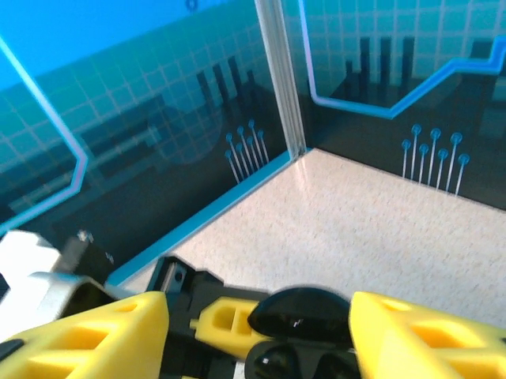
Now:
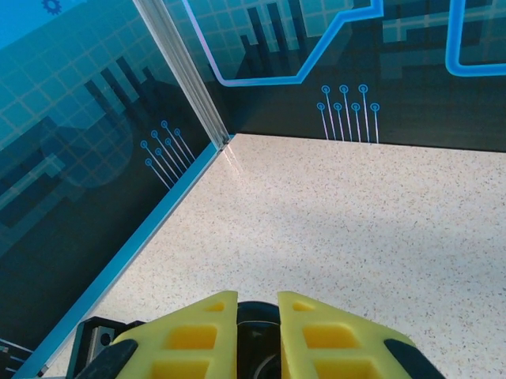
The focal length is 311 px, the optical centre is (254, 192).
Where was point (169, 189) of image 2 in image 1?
[238, 183]
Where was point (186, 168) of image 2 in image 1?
[258, 168]
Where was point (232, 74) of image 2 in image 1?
[327, 93]
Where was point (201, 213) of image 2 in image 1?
[262, 213]
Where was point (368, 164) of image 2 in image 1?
[440, 213]
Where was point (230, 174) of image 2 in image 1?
[298, 185]
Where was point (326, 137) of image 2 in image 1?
[403, 175]
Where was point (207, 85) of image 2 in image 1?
[300, 98]
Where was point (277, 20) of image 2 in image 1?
[387, 55]
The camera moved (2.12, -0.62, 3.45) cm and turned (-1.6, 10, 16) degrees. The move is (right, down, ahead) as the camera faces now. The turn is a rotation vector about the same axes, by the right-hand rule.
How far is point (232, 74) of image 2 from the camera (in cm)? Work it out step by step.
In image 1: (327, 93)
Lens distortion: small
With the camera's turn undone = (327, 93) rotated by (1.6, -10, -16) degrees = (242, 77)
Shift in x = 242 − 232 = 10 px
Pixels from centre = 242 − 254 = -12 px
Depth = (focal length × move right − pixels from centre × move ahead) ÷ shift = (311 × 2.12 − (-12) × 3.45) ÷ 10 = (659.32 − (-41.4)) ÷ 10 = 700.72 ÷ 10 = 70.1 cm
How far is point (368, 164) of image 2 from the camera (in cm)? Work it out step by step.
In image 1: (440, 213)
Lens distortion: small
With the camera's turn undone = (440, 213) rotated by (1.6, -10, -16) degrees = (371, 162)
Shift in x = 371 − 368 = 3 px, too small to triangulate
Estimated depth ≈ 60.3 cm
